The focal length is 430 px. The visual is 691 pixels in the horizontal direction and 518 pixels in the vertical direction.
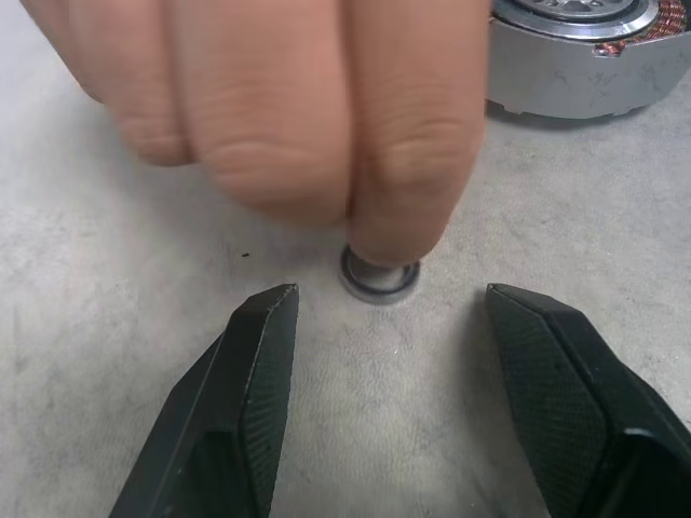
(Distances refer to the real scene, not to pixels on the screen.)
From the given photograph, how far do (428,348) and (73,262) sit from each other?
0.083m

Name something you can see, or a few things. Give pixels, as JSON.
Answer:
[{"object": "small metal ring", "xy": [378, 276]}]

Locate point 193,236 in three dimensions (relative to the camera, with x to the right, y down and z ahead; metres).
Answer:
(-0.035, -0.006, 0.101)

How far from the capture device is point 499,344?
7.6 centimetres

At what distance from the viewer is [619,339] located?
7.6cm

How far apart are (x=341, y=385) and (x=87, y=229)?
0.074 meters

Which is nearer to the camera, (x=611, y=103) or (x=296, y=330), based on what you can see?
(x=296, y=330)

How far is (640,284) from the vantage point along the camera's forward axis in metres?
0.087

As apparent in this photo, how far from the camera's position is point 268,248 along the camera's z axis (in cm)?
9.7

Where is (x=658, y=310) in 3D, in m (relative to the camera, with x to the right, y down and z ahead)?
(0.062, 0.009, 0.082)

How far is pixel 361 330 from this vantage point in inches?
3.38

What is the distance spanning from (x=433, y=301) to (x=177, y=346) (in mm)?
52

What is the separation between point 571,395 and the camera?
0.211 feet

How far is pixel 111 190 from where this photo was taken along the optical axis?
110 millimetres

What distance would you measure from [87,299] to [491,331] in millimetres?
86

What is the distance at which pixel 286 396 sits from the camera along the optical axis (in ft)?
0.241

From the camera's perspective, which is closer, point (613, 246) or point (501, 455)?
point (501, 455)

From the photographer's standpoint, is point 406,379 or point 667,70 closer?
point 406,379
